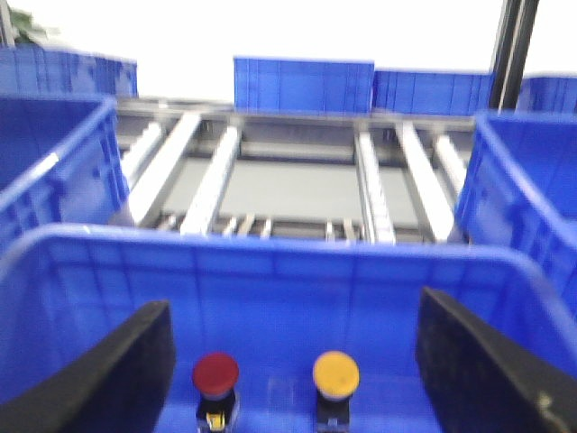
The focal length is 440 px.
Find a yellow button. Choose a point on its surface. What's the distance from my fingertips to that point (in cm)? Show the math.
Where the fingertips would meet: pixel (297, 328), depth ≈ 11.7 cm
Yellow button: pixel (335, 372), depth ≈ 37.4 cm
Ahead = object depth - fingertip depth = 37.4 - 11.7 = 25.7 cm
Right of the fingertips ≈ 3.9 cm
Down from the fingertips ≈ 10.7 cm
Total distance = √(ahead² + right² + down²) = √(25.7² + 3.9² + 10.7²) = 28.1 cm
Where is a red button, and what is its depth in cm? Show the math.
Position in the image: (215, 373)
Edges: (204, 356), (227, 391)
Size in pixels = √((227 - 204)² + (391 - 356)²) = 42 px
Physical size ≈ 3.6 cm
Distance = focal length × physical size / size in pixels = 440 × 3.6 / 42 = 37.7 cm
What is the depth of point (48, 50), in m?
1.376
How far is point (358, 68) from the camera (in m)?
1.393
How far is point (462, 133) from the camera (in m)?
1.034
